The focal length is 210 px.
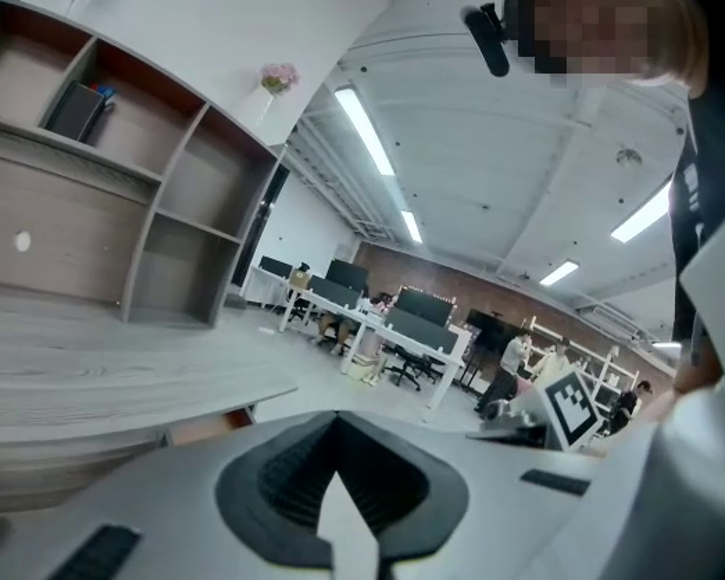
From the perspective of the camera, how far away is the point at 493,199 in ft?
8.366

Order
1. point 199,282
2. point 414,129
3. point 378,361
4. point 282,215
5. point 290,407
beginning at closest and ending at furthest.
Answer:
point 199,282 < point 290,407 < point 414,129 < point 378,361 < point 282,215

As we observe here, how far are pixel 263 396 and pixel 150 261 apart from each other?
1.542 ft

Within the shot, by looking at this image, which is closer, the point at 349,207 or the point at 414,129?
the point at 414,129

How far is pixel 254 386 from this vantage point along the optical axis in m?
0.357

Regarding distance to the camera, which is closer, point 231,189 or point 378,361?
point 231,189

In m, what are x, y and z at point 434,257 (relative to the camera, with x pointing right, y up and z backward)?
(1.583, 0.731, -4.629)

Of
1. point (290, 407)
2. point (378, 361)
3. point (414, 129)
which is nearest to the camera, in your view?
point (290, 407)

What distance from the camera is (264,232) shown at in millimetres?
3365

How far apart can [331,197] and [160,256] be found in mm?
3963

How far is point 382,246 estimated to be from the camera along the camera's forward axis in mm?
5005

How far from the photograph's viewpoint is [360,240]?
205.72 inches

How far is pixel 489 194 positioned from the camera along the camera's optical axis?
2526mm

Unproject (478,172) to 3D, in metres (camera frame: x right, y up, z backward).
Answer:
(1.393, 1.401, -2.259)

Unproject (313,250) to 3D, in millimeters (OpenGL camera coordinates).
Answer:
(-1019, 846, -4315)

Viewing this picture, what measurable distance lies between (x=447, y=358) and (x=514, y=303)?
3137 millimetres

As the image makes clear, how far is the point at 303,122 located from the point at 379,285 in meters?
3.418

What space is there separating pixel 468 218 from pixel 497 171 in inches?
46.36

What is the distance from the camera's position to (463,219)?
3.364 meters

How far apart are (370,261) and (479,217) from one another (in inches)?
98.52

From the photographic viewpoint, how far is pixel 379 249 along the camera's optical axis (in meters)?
4.919

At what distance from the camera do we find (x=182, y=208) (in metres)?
0.437

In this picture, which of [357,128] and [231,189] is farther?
[357,128]
